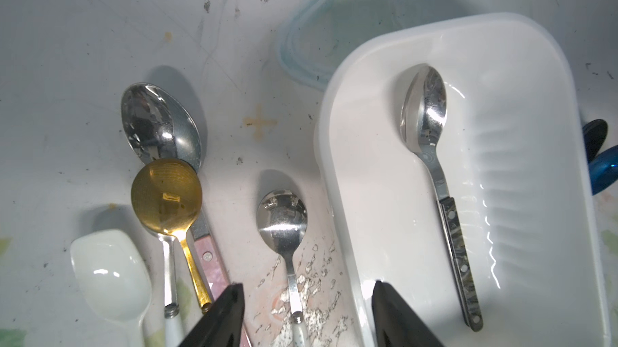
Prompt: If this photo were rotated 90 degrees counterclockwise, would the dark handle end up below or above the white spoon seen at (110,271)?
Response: Above

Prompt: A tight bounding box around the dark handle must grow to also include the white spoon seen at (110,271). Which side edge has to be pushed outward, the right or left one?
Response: Left

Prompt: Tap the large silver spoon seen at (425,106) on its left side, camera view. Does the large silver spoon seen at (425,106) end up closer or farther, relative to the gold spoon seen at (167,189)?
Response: Farther

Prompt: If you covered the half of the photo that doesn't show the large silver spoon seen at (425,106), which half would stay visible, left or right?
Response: Right

